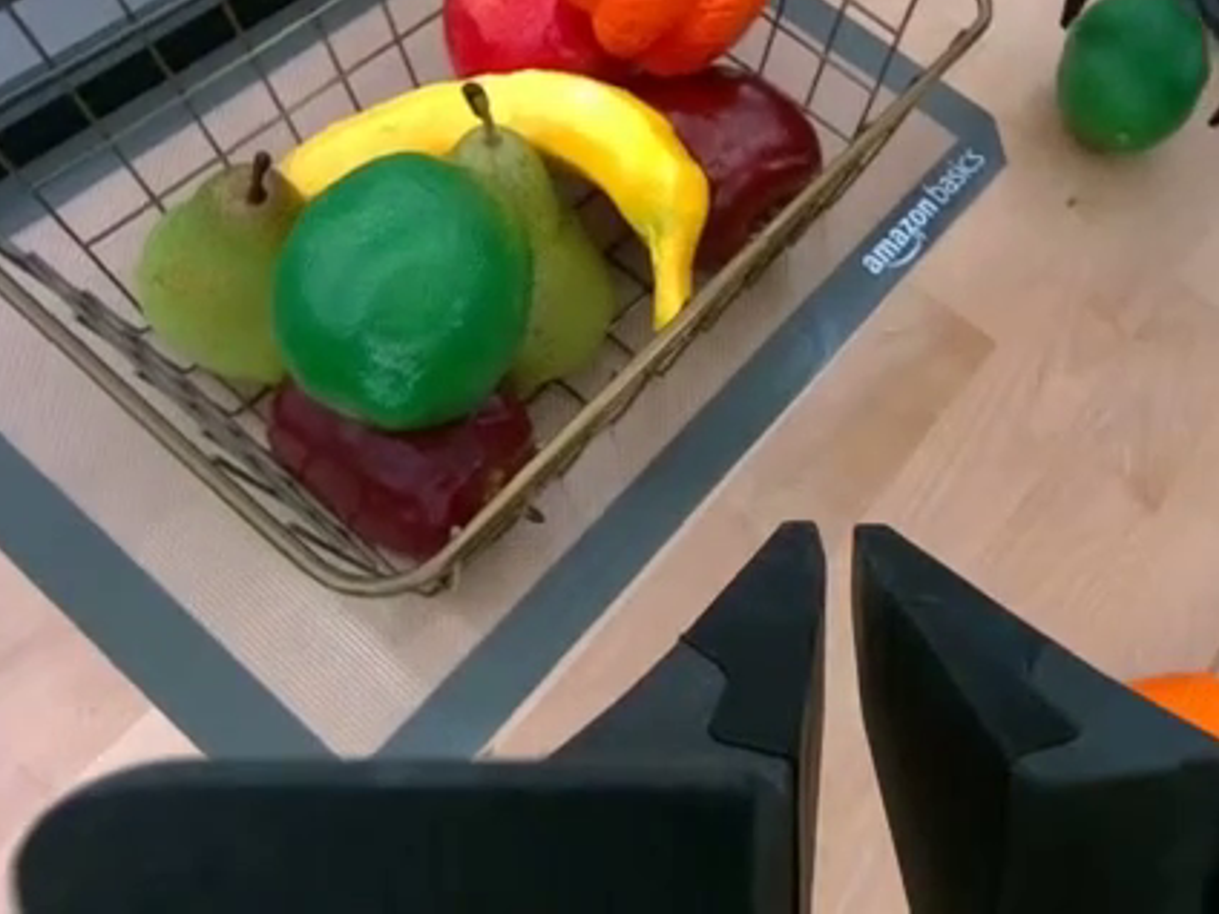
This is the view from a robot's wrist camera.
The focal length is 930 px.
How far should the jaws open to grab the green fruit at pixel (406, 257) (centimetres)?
Best guess: 6.4 cm.

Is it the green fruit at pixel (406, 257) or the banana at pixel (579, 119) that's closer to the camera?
The green fruit is nearer.

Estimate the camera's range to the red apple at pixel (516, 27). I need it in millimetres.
Around 352 mm.

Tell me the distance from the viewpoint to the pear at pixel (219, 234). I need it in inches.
11.4 in, roughly.

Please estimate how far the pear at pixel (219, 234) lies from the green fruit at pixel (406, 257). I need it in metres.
0.093 m

